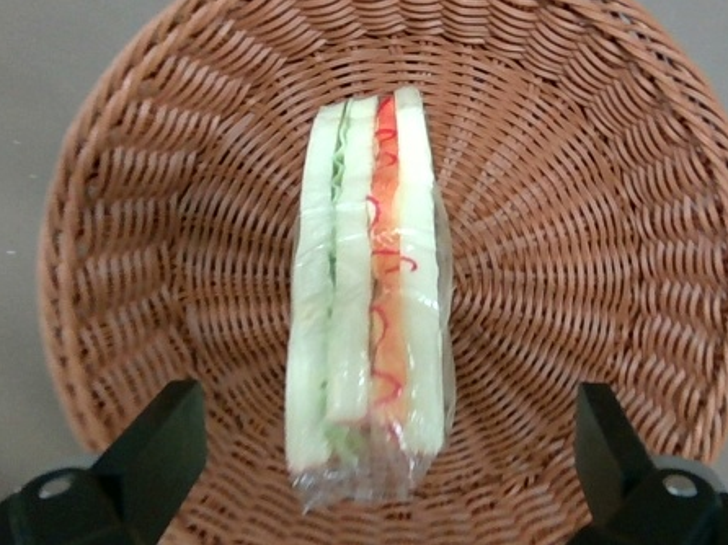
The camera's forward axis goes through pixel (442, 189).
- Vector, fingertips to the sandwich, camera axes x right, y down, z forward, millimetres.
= (-11, -14, 34)
